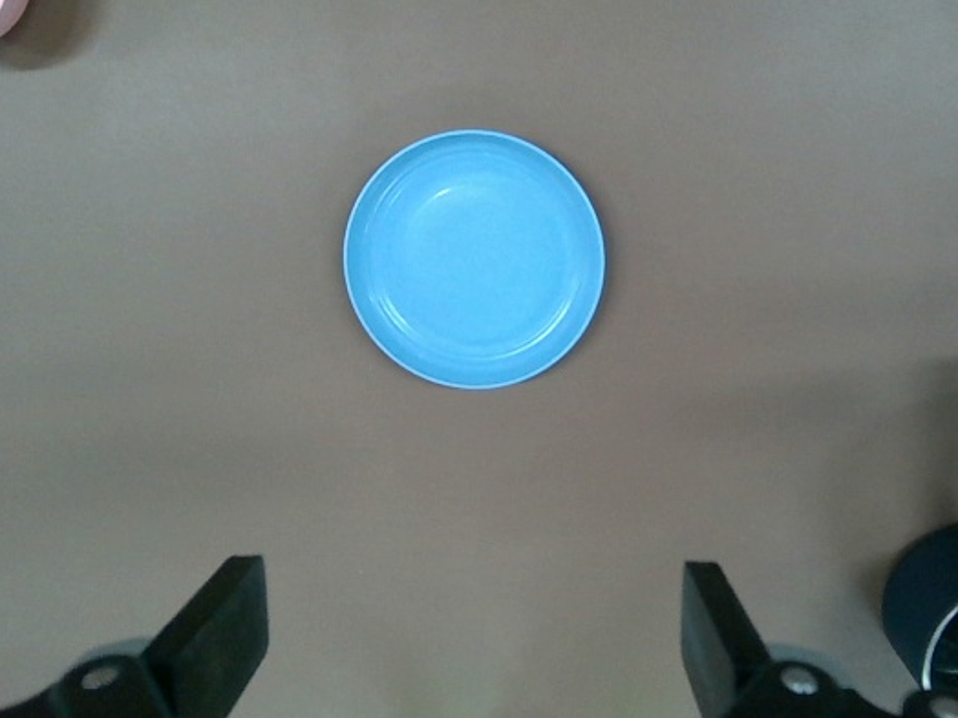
What's the minimum gripper opening that fits around the blue plate, in cm? Number only.
20.1
Distance of the blue plate from the lens, in cm? Number only.
55.3
